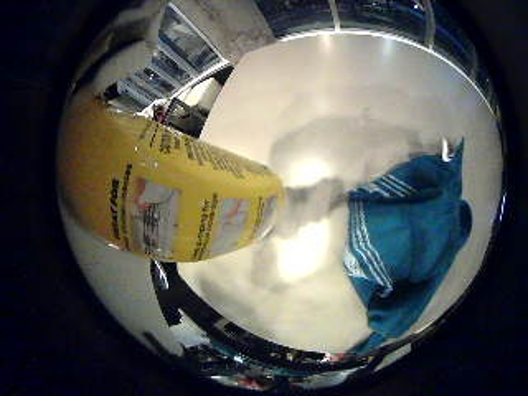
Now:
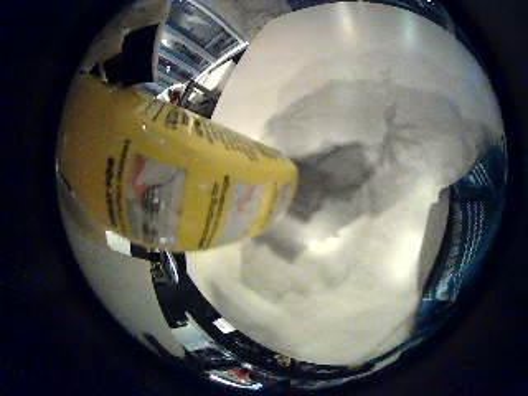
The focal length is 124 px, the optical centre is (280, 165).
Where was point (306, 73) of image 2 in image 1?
[264, 120]
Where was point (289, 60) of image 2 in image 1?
[255, 106]
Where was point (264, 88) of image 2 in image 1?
[237, 128]
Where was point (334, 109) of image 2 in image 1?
[276, 149]
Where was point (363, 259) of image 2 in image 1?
[293, 235]
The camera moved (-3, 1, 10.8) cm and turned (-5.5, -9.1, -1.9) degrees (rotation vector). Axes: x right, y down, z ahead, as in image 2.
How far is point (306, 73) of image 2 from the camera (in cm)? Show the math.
Same point in image 1: (264, 120)
Lens distortion: too large to triangulate
Estimated depth ≈ 16.0 cm
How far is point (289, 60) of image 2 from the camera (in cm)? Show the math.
Same point in image 1: (255, 106)
Lens distortion: too large to triangulate
Estimated depth ≈ 18.7 cm
